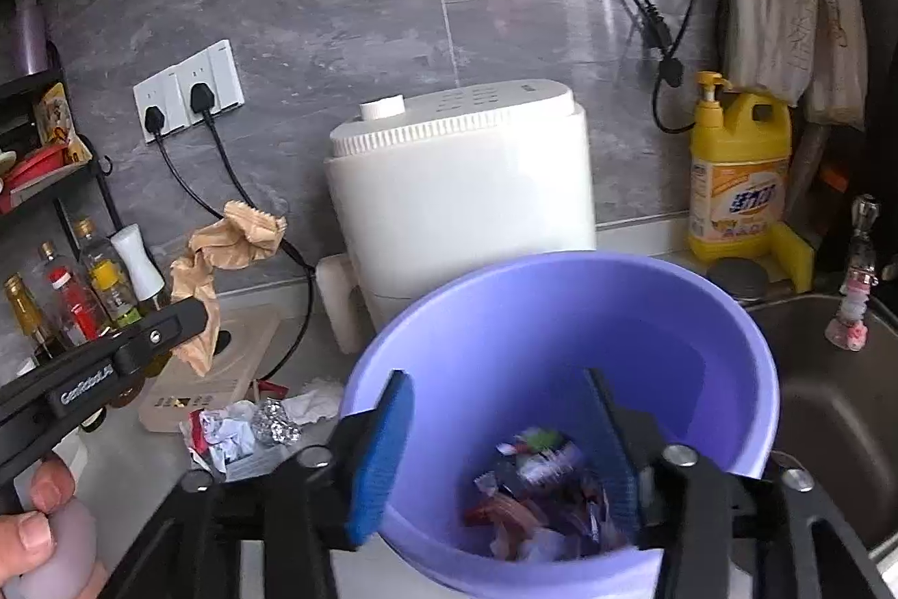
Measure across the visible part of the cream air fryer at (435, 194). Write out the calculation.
Actual span ≈ 18.7 cm
Endpoints: (343, 234), (586, 130)
Span in pixels = √((586 − 343)² + (234 − 130)²) = 264 px
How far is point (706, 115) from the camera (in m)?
0.41
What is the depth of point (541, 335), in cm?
27.2
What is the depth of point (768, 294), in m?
0.43
